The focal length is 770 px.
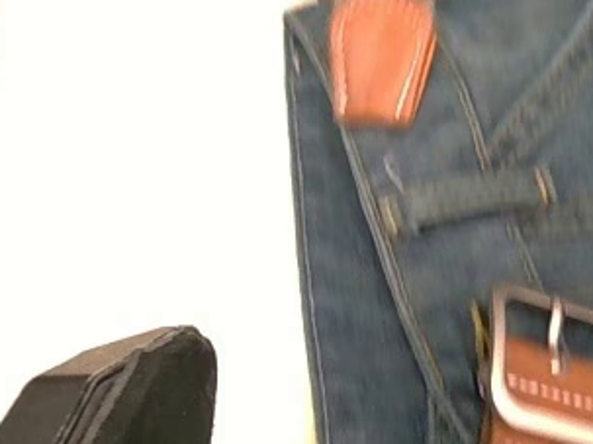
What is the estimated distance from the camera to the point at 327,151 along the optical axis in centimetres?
24.4

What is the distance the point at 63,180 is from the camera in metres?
0.310

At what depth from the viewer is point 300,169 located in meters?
0.240

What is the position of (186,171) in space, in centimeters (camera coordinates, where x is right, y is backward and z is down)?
(-3.9, -29.5, -1.8)

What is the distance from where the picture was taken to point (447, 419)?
0.184 metres

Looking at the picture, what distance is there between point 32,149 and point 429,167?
173 mm

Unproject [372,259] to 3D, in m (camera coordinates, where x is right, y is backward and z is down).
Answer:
(0.022, -0.222, 0.011)

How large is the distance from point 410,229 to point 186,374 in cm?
13.5

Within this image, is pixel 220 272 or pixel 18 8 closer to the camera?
pixel 220 272

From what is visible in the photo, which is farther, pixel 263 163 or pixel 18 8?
pixel 18 8

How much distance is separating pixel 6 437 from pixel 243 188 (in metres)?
0.217

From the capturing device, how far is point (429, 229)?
0.218 m

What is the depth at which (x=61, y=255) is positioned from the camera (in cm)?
28.8

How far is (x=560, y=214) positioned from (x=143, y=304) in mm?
139

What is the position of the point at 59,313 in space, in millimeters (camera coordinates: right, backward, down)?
(-79, -272, 32)

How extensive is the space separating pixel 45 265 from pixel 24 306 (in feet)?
0.055

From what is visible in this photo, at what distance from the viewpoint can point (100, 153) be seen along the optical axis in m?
0.314

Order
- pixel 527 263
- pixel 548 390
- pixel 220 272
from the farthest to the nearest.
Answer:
pixel 220 272 > pixel 527 263 > pixel 548 390

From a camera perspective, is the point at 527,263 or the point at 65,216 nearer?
the point at 527,263

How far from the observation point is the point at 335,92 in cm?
24.3

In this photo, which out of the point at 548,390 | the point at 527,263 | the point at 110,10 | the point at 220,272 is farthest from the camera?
the point at 110,10

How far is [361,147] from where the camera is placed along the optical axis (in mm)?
231
